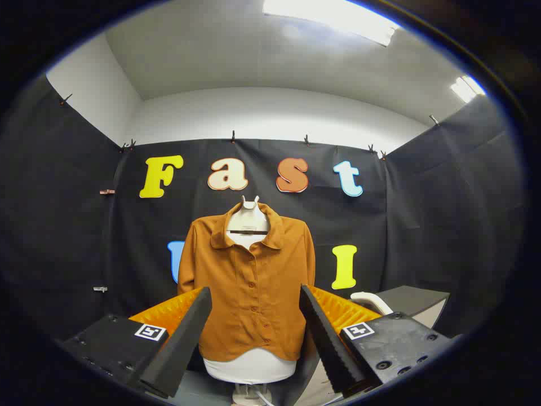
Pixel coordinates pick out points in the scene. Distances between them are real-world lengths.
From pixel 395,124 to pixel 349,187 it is 2.21 meters.
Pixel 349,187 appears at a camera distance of 1.15 meters.
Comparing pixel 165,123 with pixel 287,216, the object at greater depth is pixel 165,123.
